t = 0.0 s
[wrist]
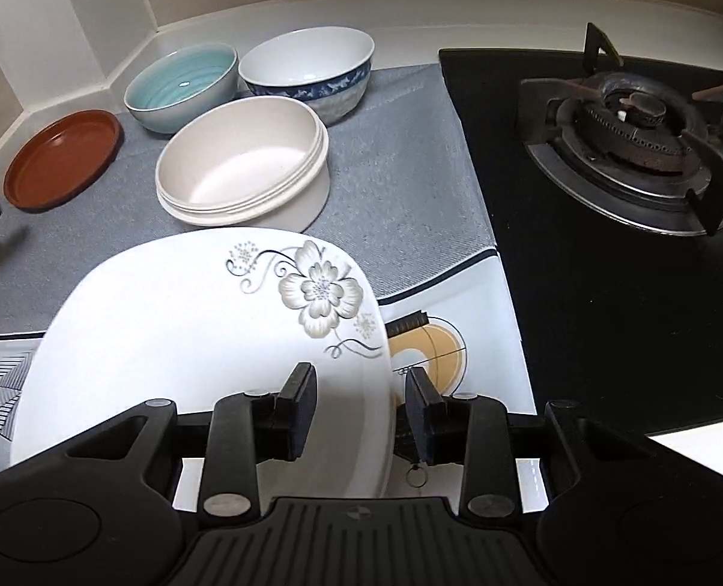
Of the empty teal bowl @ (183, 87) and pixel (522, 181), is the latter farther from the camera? no
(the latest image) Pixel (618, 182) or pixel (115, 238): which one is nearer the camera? pixel (618, 182)
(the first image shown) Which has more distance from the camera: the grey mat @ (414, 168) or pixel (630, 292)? the grey mat @ (414, 168)
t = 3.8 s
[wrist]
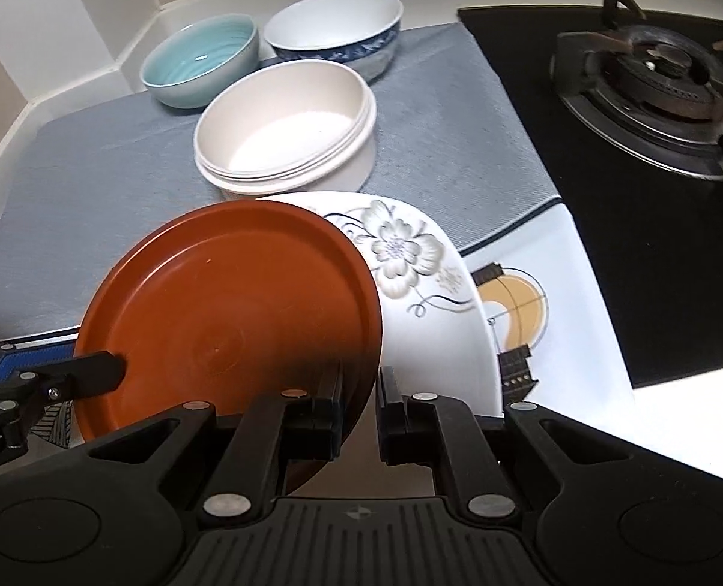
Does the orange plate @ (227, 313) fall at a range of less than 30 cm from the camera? yes
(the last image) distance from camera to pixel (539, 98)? 31.1 cm
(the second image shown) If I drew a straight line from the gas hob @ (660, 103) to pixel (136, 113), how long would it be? 47.9 cm
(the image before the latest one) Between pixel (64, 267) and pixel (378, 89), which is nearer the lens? pixel (64, 267)
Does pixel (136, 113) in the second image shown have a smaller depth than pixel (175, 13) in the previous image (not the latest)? yes
